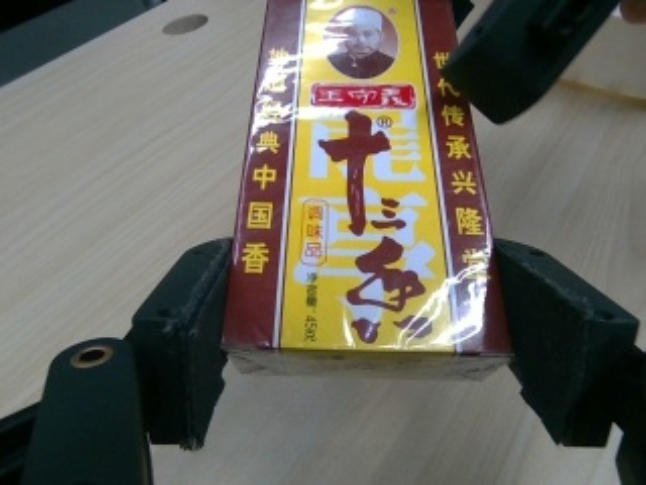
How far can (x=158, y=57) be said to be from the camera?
41.5 cm

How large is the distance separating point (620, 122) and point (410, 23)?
201 mm

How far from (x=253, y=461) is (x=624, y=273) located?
0.580ft

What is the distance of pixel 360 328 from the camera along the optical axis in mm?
78

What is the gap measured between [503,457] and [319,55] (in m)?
0.146

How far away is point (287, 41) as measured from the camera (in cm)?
11.8

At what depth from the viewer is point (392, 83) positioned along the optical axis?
108mm

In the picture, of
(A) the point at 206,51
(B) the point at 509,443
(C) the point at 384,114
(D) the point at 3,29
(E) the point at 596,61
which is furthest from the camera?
(D) the point at 3,29

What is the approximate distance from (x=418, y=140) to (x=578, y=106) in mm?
234

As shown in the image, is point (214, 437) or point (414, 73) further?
point (214, 437)

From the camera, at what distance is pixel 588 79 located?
0.905 ft

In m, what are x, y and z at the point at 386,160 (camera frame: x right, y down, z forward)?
(0.014, -0.018, 0.094)

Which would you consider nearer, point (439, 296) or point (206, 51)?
point (439, 296)

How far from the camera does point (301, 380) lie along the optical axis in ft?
0.600

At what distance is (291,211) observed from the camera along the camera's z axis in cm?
8.8

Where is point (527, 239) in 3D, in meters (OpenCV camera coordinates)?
(0.100, -0.001, 0.213)

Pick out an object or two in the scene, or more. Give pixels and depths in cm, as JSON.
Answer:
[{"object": "box", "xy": [364, 203], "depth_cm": 8.9}]

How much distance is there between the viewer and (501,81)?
102mm
